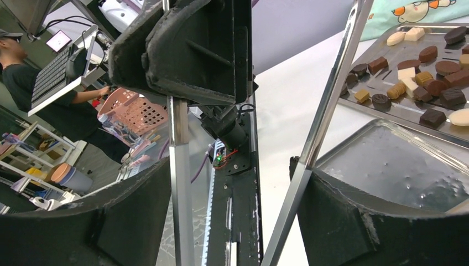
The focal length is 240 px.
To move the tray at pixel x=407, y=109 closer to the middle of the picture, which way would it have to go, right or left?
left
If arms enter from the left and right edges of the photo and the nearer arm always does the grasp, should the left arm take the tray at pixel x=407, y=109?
no
